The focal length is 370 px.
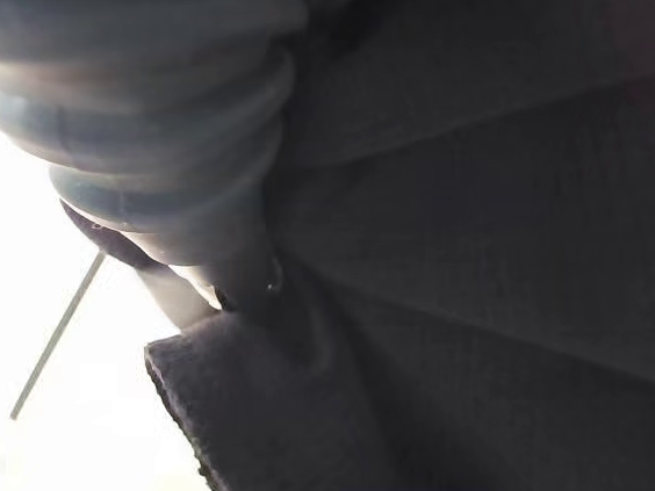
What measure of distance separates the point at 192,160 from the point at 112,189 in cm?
1.4

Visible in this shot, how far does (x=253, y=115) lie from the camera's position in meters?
0.06

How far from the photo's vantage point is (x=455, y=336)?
6.8cm

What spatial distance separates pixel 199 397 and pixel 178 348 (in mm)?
12

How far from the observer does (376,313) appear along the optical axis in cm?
7.3

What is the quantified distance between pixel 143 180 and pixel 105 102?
0.01m

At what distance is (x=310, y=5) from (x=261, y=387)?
6.8 centimetres

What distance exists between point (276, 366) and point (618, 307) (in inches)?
2.35

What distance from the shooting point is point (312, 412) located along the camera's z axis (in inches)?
2.85

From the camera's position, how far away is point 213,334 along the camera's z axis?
3.09 inches

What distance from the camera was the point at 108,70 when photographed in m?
0.04

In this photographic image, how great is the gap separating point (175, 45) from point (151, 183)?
2.1 cm

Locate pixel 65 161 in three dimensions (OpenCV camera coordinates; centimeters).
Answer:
(-4.0, -1.3, 5.5)

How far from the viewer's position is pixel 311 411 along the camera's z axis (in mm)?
72

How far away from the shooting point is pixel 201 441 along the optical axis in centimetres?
6.6

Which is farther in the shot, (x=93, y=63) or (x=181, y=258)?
(x=181, y=258)

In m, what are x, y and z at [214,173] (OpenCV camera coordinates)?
(-0.018, -0.012, 0.059)

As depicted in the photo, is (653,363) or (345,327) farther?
(345,327)

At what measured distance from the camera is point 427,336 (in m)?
0.07

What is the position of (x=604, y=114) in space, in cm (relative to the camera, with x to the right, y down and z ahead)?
(3.8, -1.8, 5.1)
